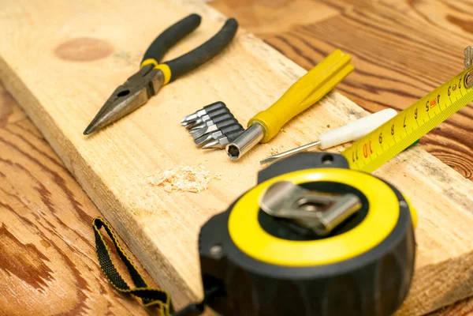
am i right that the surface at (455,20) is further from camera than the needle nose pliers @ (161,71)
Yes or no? yes
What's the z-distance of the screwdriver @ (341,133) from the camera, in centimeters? 63.3 centimeters
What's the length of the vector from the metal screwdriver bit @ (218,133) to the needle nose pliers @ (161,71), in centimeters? 10.1 centimeters
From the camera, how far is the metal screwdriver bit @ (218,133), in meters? 0.652 meters
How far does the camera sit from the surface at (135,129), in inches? 26.8 inches
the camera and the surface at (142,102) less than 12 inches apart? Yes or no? no
